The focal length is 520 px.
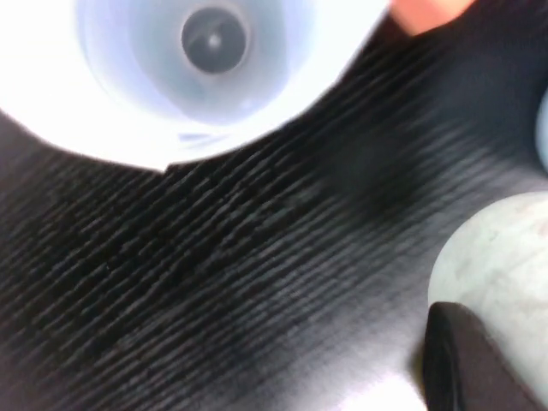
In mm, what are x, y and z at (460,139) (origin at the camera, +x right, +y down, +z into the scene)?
(69, -27, 195)

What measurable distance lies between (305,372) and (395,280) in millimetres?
52

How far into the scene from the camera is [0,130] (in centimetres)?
19.7

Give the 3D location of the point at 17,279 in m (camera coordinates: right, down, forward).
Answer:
(-0.099, 0.027, 0.202)

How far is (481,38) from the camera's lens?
191mm

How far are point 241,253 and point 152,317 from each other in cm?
4.3

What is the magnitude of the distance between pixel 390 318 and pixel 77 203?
0.128 meters

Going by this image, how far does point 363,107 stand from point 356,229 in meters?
0.046

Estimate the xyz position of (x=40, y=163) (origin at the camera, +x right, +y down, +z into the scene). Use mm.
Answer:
(-88, -18, 197)

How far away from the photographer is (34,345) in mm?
206

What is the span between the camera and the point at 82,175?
197 millimetres

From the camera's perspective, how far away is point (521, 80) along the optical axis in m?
0.192

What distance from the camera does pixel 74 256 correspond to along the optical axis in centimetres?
20.1

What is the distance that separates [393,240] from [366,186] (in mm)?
23

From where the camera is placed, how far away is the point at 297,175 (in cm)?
19.7

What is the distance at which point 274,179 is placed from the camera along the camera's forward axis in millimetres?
197

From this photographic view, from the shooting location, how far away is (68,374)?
0.207 metres
